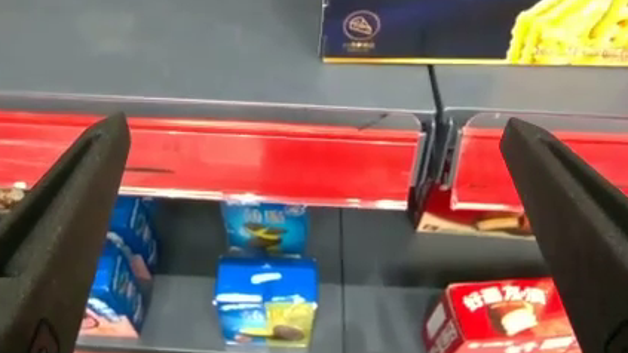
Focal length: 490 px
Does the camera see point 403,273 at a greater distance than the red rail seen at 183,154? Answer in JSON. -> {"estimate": true}
